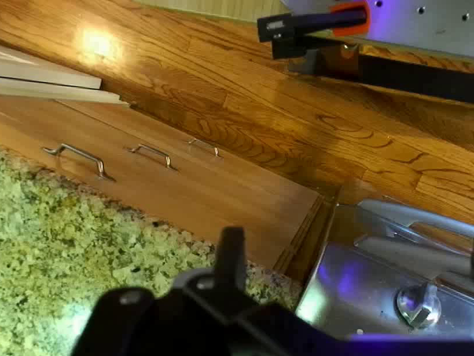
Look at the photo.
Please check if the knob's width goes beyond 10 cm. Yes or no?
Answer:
no
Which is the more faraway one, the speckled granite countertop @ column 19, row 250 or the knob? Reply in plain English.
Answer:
Between the speckled granite countertop and the knob, the more distant from the lens is the speckled granite countertop.
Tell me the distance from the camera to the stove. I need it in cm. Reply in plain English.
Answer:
The z-distance from the camera to the stove is 49.7 cm.
